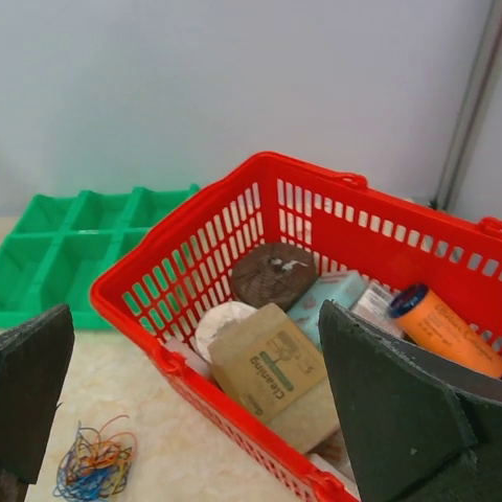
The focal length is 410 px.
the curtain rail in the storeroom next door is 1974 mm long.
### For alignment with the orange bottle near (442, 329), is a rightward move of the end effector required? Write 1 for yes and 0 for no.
1

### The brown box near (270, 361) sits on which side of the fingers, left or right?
right

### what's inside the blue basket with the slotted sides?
the basket is red, not blue

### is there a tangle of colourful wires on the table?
yes, there's a small tangle of colourful wires lying on the table.

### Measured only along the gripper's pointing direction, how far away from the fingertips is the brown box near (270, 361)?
about 11.5 cm

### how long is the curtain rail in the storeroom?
the curtain rail in the storeroom is 1974 mm long.

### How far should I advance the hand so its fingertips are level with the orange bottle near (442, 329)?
about 14.8 cm

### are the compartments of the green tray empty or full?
the green tray's compartments look empty.

